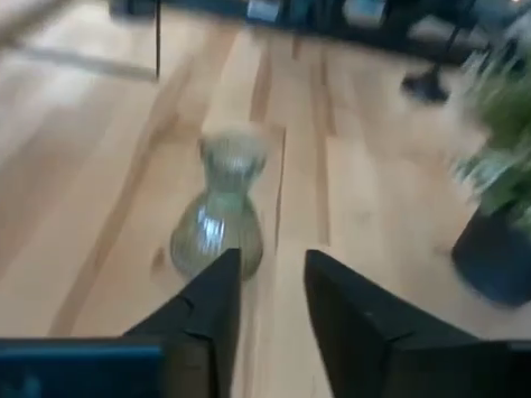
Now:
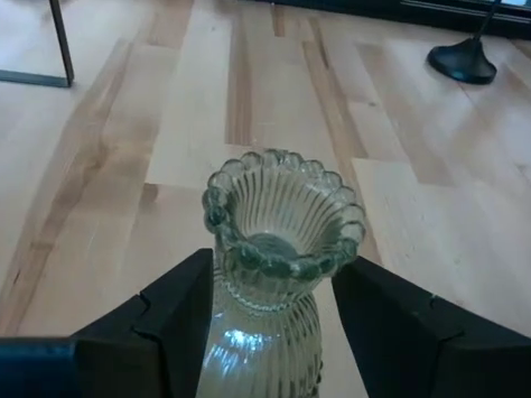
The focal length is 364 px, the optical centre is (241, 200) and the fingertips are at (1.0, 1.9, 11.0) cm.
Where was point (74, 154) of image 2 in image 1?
[159, 119]
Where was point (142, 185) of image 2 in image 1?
[197, 139]
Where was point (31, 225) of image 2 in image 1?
[136, 157]
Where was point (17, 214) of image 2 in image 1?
[128, 151]
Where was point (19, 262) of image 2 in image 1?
[127, 184]
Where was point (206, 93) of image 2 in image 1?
[239, 91]
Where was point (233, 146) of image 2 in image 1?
[254, 122]
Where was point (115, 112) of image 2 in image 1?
[184, 97]
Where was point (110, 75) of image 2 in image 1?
[180, 76]
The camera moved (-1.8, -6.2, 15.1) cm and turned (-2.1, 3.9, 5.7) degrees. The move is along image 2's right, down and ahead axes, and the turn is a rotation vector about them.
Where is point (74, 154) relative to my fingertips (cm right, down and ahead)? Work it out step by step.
In image 1: (159, 119)
Lens distortion: small
With the camera's turn undone = (159, 119) rotated by (2.1, -3.9, -5.7) degrees = (123, 113)
Parallax in x = 123 - 74 = 49 px
Pixels from centre = 123 - 241 = -118 px
Depth = (focal length * move right - pixels from centre * move ahead) / parallax = (364 * (-1.8) - (-118) * 15.1) / 49 = (-655.2 - (-1781.8)) / 49 = 1126.6 / 49 = 23.0 cm
Right of the camera = (x - centre x) * depth / focal length = (74 - 241) * 23.0 / 364 = -10.6 cm
Down from the camera = (y - centre y) * depth / focal length = (154 - 200) * 23.0 / 364 = -2.9 cm
From the fingertips = (right, down, depth) - fingertips = (-10.6, -2.9, 23.0) - (1.0, 1.9, 11.0) = (-11.6, -4.8, 12.0) cm
Between the fingers? no
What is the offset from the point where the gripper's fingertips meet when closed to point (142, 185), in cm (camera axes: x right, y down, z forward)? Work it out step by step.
In image 1: (197, 139)
Lens distortion: small
With the camera's turn undone = (197, 139) rotated by (2.1, -3.9, -5.7) degrees = (165, 130)
Parallax in y = 130 - 185 = -55 px
Pixels from centre = 130 - 200 = -70 px
Depth = (focal length * move down - pixels from centre * move ahead) / parallax = (364 * (-6.2) - (-70) * 15.1) / (-55) = (-2256.8 - (-1057)) / (-55) = -1199.8 / (-55) = 21.8 cm
Right of the camera = (x - centre x) * depth / focal length = (142 - 241) * 21.8 / 364 = -5.9 cm
Down from the camera = (y - centre y) * depth / focal length = (185 - 200) * 21.8 / 364 = -0.9 cm
From the fingertips = (right, down, depth) - fingertips = (-5.9, -0.9, 21.8) - (1.0, 1.9, 11.0) = (-6.9, -2.8, 10.8) cm
Between the fingers? no
